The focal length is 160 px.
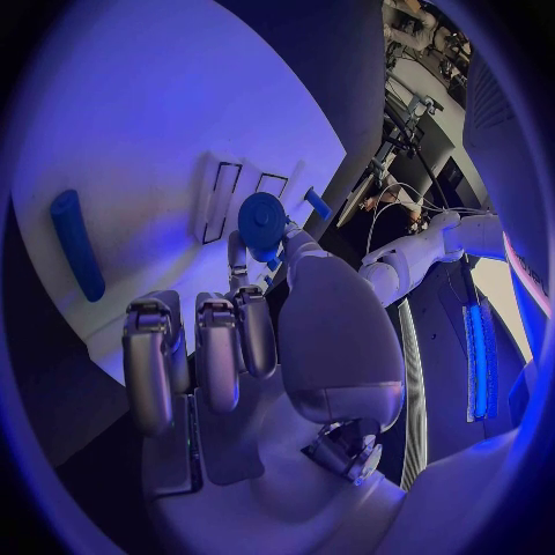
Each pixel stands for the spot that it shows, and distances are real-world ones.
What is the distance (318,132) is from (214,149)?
13.6cm

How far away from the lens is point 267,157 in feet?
0.41

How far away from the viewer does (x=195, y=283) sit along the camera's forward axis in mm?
165

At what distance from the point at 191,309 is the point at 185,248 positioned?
0.09m

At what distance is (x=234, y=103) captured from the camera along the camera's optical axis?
0.232 ft

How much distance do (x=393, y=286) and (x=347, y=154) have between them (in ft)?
0.81

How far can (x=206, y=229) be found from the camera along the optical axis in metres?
0.12

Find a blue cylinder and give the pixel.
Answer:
(76,244)

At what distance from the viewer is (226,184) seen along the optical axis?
9.9 centimetres

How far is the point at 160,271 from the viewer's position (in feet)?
0.36

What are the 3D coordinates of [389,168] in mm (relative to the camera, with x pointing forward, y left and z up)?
(1040, -1042, 781)

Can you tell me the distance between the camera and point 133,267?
3.33 inches

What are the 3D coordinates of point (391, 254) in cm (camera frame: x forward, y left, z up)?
(29.7, -27.2, 4.0)

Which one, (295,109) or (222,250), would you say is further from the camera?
(222,250)

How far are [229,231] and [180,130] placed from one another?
0.09m

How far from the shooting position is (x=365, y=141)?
0.31 meters

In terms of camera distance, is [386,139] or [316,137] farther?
[386,139]

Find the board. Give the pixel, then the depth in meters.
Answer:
[150,139], 0.051 meters
